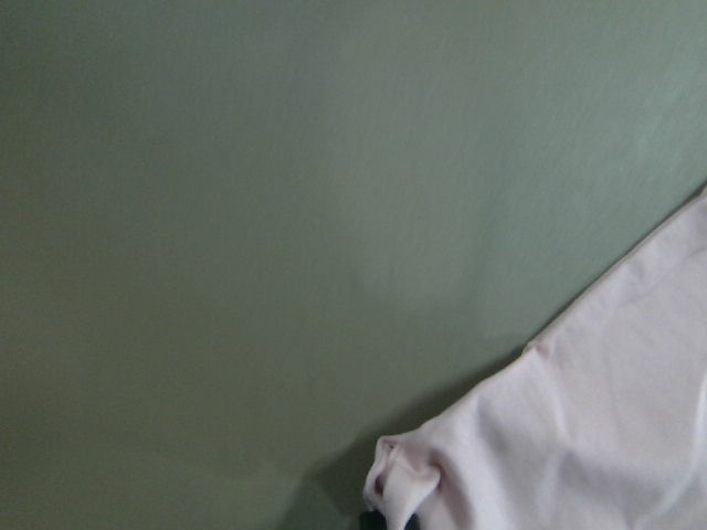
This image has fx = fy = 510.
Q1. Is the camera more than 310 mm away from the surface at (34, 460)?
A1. No

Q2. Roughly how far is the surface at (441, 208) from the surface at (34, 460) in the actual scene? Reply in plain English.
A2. Just about 179 mm.

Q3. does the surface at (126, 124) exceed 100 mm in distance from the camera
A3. Yes

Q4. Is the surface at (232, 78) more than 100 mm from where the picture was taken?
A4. Yes

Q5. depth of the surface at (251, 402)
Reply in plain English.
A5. Around 194 mm.

